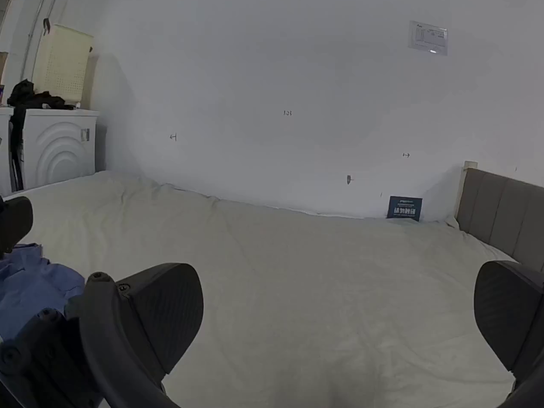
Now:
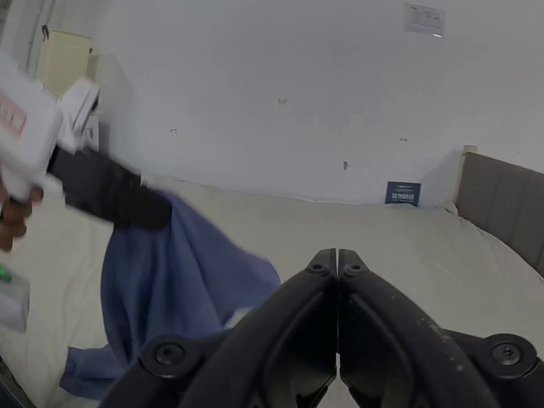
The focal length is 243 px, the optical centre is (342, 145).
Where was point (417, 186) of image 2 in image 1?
[418, 201]
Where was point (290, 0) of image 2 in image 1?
[298, 12]
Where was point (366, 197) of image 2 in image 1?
[368, 211]
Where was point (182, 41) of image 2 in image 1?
[186, 47]
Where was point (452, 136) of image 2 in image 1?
[453, 152]
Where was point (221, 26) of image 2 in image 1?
[227, 34]
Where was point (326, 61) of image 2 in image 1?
[332, 75]
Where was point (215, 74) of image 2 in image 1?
[219, 82]
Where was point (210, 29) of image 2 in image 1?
[216, 36]
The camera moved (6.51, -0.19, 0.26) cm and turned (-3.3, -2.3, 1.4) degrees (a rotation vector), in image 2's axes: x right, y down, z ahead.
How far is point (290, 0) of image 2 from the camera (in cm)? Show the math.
Same point in image 1: (298, 12)
Lens distortion: too large to triangulate
Depth by eye: about 109.6 cm
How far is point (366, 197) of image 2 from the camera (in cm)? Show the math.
Same point in image 1: (368, 211)
Lens distortion: small
Corrected for the turn = (368, 211) rotated by (3.3, 2.3, -1.4) degrees = (379, 196)
Shift in x = 379 - 366 = 13 px
Pixels from centre = 379 - 342 = 37 px
Depth = (focal length * move right - pixels from centre * move ahead) / shift = (243 * 6.51 - 37 * 0.26) / 13 = (1581.93 - 9.62) / 13 = 1572.31 / 13 = 120.9 cm
